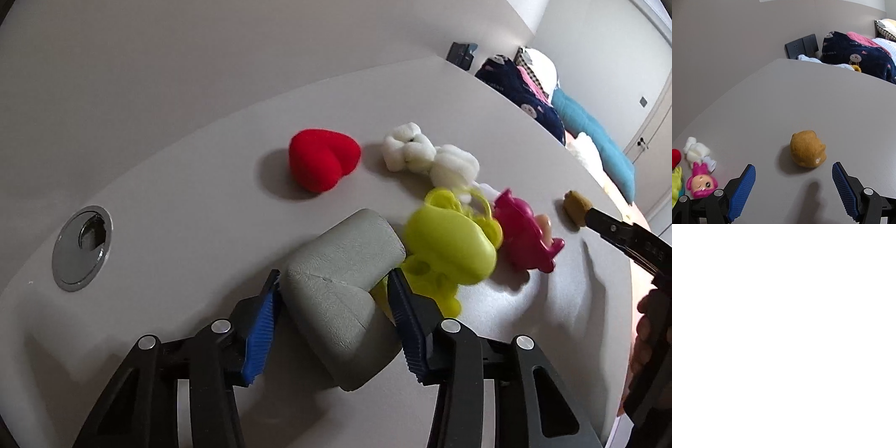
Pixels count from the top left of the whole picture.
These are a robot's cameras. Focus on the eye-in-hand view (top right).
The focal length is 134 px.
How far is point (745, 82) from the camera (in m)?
0.347
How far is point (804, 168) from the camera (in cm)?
15.1
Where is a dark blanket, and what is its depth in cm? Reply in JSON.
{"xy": [854, 51], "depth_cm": 37.7}
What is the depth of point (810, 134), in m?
0.148
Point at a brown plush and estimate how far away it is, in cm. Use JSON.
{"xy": [808, 149], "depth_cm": 13.5}
